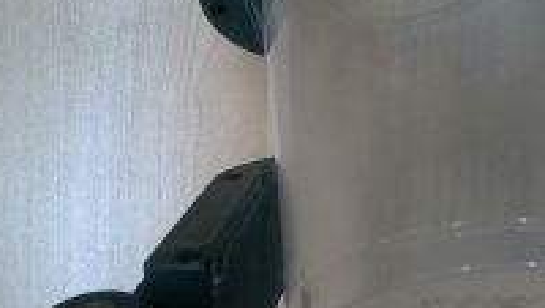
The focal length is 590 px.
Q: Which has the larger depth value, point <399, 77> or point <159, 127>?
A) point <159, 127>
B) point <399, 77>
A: A)
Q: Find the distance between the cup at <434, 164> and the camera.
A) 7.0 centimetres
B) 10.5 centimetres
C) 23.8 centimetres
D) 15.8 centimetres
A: A)
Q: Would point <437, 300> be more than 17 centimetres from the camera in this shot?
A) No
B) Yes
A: A)
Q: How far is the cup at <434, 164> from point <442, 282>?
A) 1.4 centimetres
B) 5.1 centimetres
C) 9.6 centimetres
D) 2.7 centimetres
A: A)
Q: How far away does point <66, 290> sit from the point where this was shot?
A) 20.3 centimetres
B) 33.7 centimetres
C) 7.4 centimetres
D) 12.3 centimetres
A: A)
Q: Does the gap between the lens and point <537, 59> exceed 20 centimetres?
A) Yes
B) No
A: B)
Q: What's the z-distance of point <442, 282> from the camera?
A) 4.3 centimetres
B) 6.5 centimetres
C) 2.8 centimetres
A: B)
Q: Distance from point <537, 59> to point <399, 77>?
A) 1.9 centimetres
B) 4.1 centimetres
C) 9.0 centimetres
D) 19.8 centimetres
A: A)
